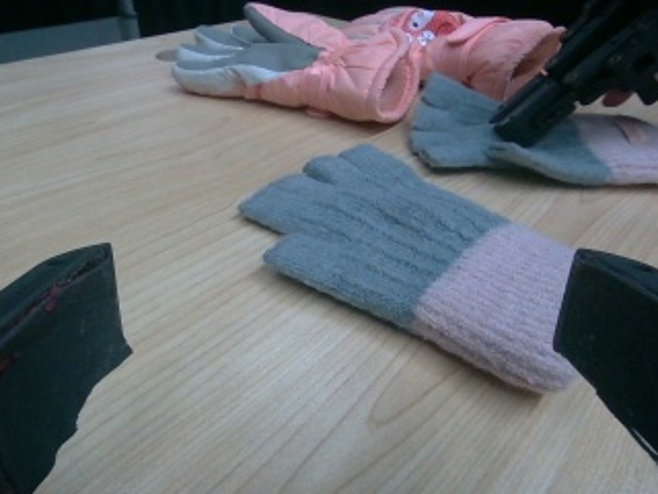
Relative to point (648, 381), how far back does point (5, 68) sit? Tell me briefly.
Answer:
Roughly 12.6 inches farther from the camera.
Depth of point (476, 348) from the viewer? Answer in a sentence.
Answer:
The camera is 6.0 inches from point (476, 348).
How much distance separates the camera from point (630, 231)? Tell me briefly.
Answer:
Maybe 9.3 inches.
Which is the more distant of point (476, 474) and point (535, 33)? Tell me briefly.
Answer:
Probably point (535, 33).
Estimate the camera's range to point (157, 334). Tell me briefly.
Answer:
Roughly 6.3 inches from the viewpoint.
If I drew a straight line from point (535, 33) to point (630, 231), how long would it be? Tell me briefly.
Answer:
Estimated: 6.9 inches.
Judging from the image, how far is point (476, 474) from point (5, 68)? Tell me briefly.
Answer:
19.4 inches
